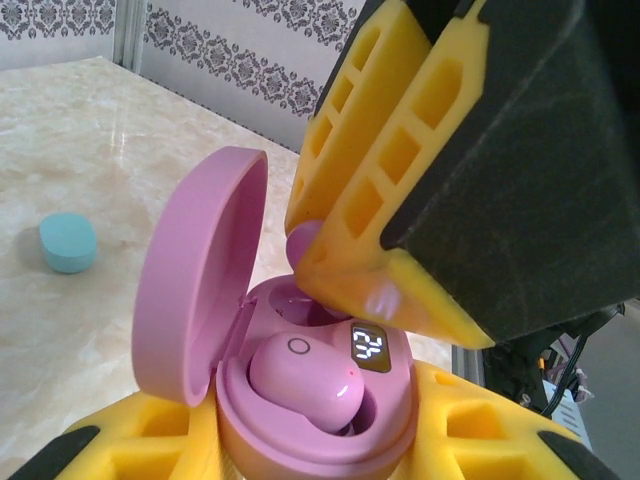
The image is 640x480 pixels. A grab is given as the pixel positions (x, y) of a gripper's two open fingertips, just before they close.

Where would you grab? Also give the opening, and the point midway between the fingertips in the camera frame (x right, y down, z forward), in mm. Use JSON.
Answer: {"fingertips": [[24, 252], [107, 247]], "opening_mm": 64, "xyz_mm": [-219, 6, 348]}

